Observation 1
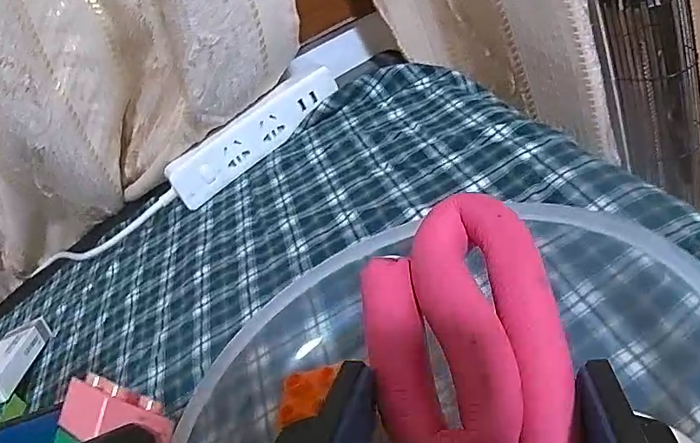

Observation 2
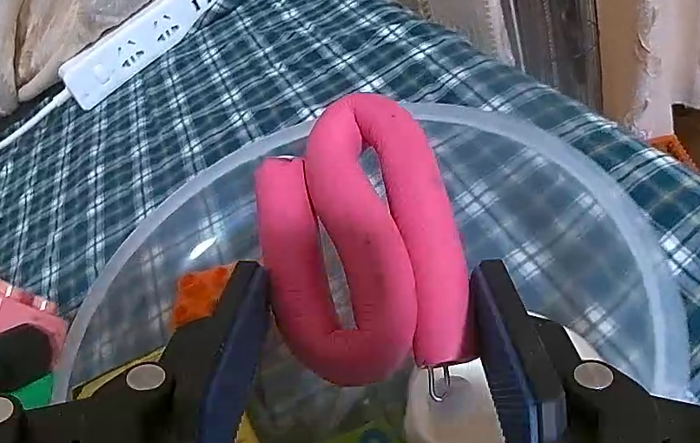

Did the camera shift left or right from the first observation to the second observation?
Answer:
right
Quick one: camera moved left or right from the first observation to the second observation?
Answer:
right
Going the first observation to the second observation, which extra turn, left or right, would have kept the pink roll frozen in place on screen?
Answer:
left
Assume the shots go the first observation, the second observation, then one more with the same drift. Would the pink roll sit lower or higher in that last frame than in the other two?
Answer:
higher
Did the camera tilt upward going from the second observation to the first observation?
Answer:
yes
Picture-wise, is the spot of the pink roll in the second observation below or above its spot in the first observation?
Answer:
above
